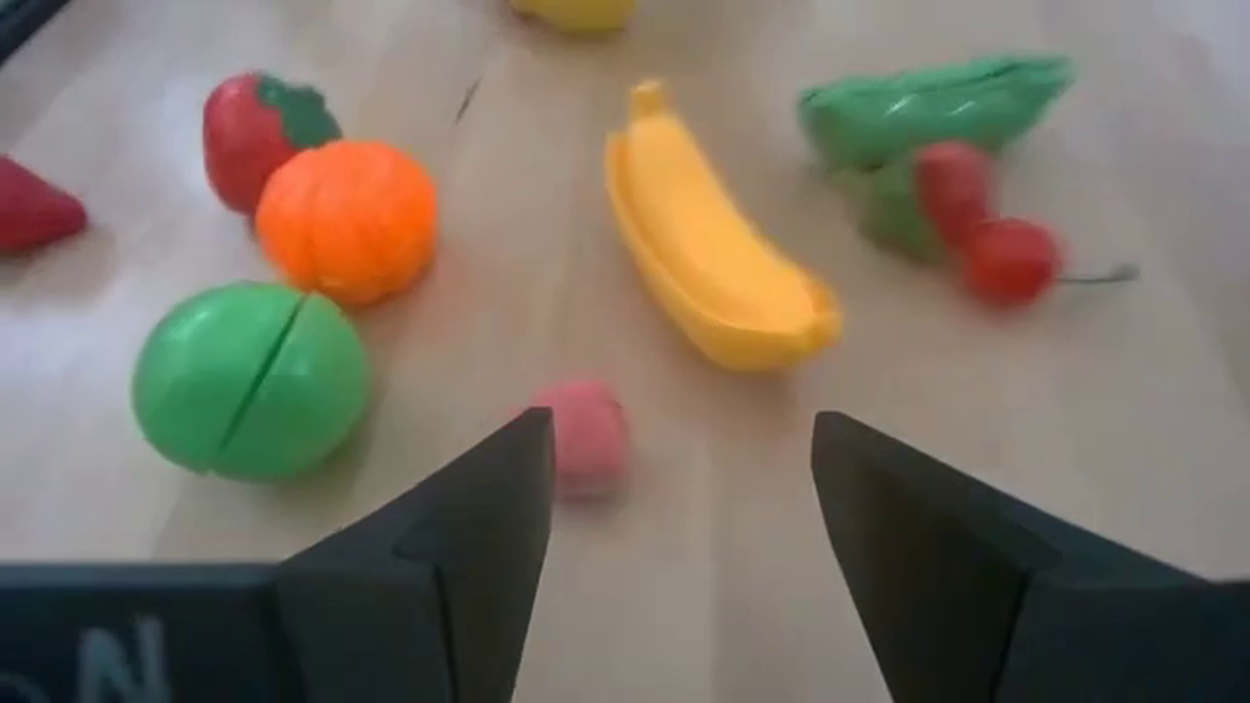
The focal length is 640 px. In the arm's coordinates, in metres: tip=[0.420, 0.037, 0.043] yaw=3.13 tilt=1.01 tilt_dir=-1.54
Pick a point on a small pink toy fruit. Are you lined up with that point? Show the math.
Small pink toy fruit: pixel (592, 432)
Going straight down, the gripper lands at: (682, 565)
Error right in the picture ~ -0.020 m
Error up in the picture ~ 0.024 m
Picture right, in the arm's axes = (cos(yaw), sin(yaw)) = (cos(3.13), sin(3.13)) = (-1.000, 0.012)
Picture up, in the arm's axes = (-sin(yaw), cos(yaw)) = (-0.012, -1.000)
Move = error right * picture right + error up * picture up = -0.020 * (-1.000, 0.012) + 0.024 * (-0.012, -1.000) = (0.020, -0.024) m
Goal = tip + move = (0.420, 0.037) + (0.020, -0.024) = (0.440, 0.013) m
Length of the move = sqrt(0.020**2 + (-0.024)**2) = 0.031 m
Lined up (within 0.02 m)? 0.031 >= 0.02, so no
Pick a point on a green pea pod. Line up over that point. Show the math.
Green pea pod: pixel (979, 100)
Going straight down, the gripper lands at: (682, 565)
Error right in the picture ~ 0.104 m
Error up in the picture ~ 0.139 m
Picture right, in the arm's axes = (cos(yaw), sin(yaw)) = (cos(3.13), sin(3.13)) = (-1.000, 0.012)
Picture up, in the arm's axes = (-sin(yaw), cos(yaw)) = (-0.012, -1.000)
Move = error right * picture right + error up * picture up = 0.104 * (-1.000, 0.012) + 0.139 * (-0.012, -1.000) = (-0.106, -0.138) m
Goal = tip + move = (0.420, 0.037) + (-0.106, -0.138) = (0.314, -0.101) m
Length of the move = sqrt((-0.106)**2 + (-0.138)**2) = 0.174 m
Lined up to begin with (within 0.02 m)? 0.174 >= 0.02, so no
